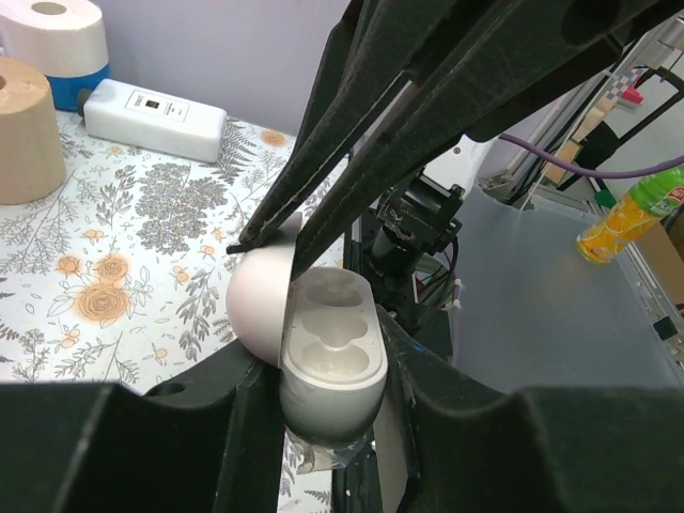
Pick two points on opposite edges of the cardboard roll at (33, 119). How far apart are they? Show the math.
Real size ≈ 13.0 cm
Edge pixels: (33, 68), (33, 200)
Size in the image = 200 − 68 = 132 px
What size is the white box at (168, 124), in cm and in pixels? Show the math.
Real size ≈ 16.5 cm
Edge pixels: (85, 103), (221, 138)
Size in the image = √((221 − 85)² + (138 − 103)²) = 140 px
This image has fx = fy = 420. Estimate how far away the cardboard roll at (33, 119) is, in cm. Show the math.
Distance = focal length × real size ÷ size in the image = 420 × 13.0 ÷ 132 = 41.4 cm
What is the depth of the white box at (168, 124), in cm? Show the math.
Distance = focal length × real size ÷ size in the image = 420 × 16.5 ÷ 140 = 49.5 cm
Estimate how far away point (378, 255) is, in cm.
50.6
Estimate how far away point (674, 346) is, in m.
0.632
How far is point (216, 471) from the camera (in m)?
0.060
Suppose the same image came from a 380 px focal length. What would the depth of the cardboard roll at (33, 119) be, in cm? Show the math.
Distance = focal length × real size ÷ size in the image = 380 × 13.0 ÷ 132 = 37.4 cm
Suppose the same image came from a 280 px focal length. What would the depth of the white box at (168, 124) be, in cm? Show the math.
Distance = focal length × real size ÷ size in the image = 280 × 16.5 ÷ 140 = 33.0 cm
